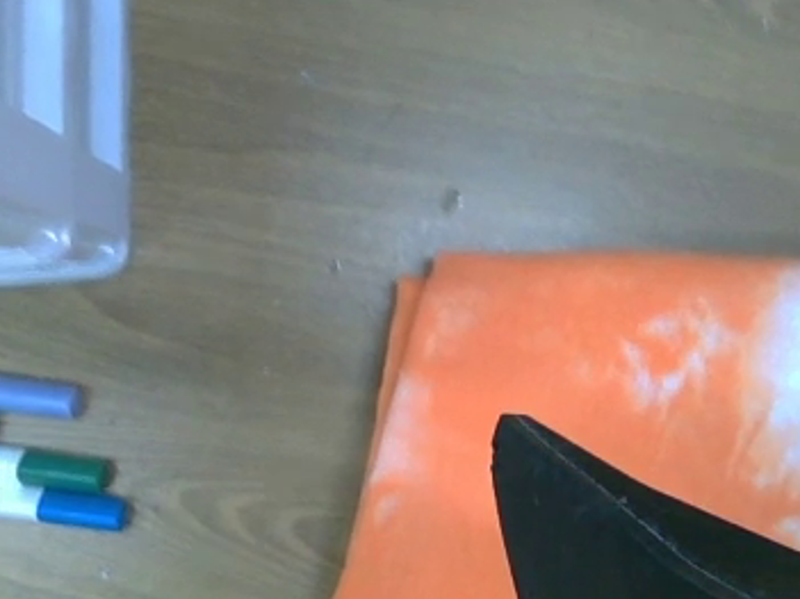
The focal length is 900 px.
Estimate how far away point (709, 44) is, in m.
0.308
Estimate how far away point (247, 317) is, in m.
0.323
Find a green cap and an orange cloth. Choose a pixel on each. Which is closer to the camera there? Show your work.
Green cap: at (44, 468), depth ≈ 31.9 cm
Orange cloth: at (789, 395), depth ≈ 27.1 cm
Comparison: 27.1 < 31.9
Answer: orange cloth
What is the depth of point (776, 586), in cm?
7.6
